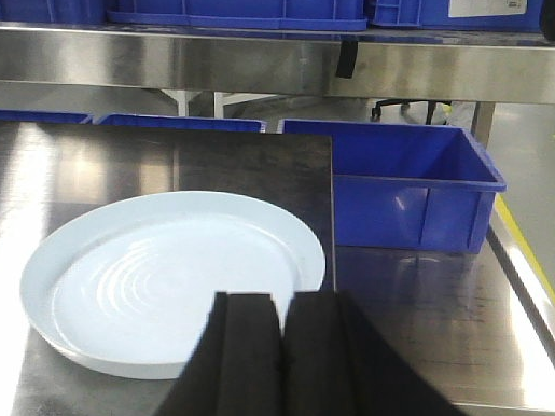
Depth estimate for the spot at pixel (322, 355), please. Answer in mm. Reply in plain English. The camera sees the spot at pixel (322, 355) at a depth of 96 mm.
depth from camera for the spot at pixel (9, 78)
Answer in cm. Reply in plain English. From the lens, the spot at pixel (9, 78) is about 59.6 cm away.
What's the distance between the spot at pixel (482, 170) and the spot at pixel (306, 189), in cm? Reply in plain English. Measured in 3D, the distance from the spot at pixel (482, 170) to the spot at pixel (306, 189) is 79.3 cm.
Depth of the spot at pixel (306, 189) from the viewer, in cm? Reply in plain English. Relative to the camera, the spot at pixel (306, 189) sits at a depth of 46.9 cm.
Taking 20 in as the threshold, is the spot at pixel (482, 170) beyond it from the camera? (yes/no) Yes.
